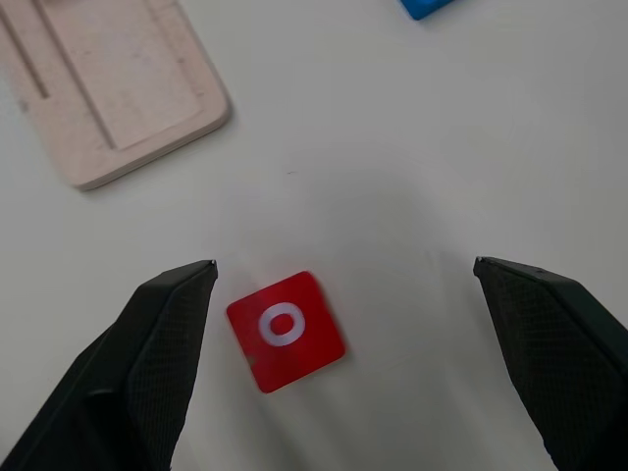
### Quick one: depth of the surface at 435,241? A rough figure will do. Tell me briefly.
The depth is 0.13 metres.

### Quick one: depth of the surface at 241,364? A rough figure will do. Tell me briefly.
The depth is 0.12 metres.

### Quick one: depth of the surface at 242,365? A rough figure will do. Tell me briefly.
The depth is 0.12 metres.

### Quick one: depth of the surface at 28,117? A rough figure will do. Tell me briefly.
The depth is 0.13 metres.

